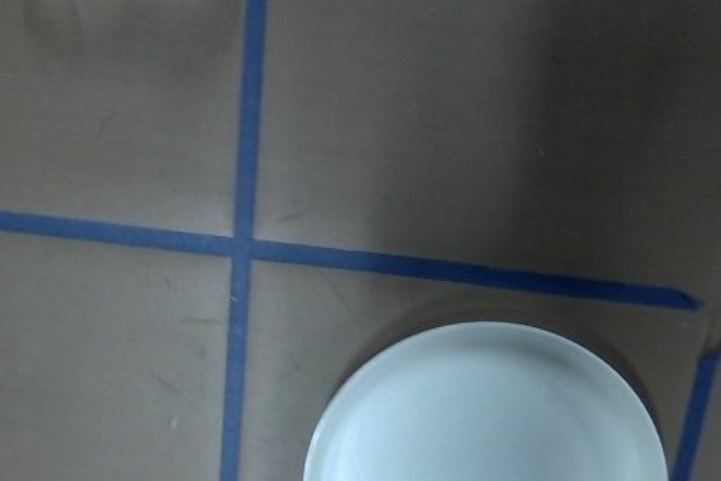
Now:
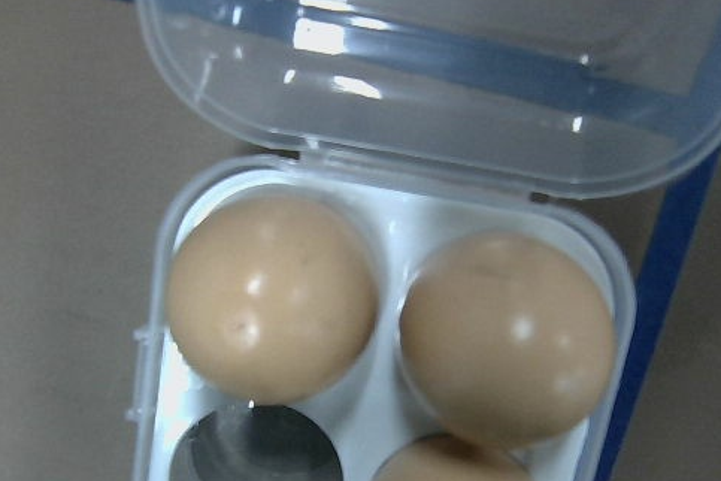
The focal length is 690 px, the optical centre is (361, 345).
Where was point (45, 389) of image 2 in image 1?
out of view
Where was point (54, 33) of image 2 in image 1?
out of view
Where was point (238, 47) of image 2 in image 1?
out of view
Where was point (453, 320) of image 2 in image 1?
out of view
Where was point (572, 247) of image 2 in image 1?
out of view
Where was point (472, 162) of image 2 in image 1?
out of view
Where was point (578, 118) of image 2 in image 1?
out of view
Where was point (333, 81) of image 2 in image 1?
out of view
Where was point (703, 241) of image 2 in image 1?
out of view
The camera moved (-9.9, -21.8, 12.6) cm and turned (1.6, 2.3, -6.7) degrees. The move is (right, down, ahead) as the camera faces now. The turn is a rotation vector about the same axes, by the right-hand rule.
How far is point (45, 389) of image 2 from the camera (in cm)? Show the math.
Same point in image 1: out of view, so can't triangulate
Estimated depth ≈ 18.9 cm
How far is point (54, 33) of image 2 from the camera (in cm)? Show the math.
Same point in image 1: out of view, so can't triangulate
Estimated depth ≈ 17.0 cm
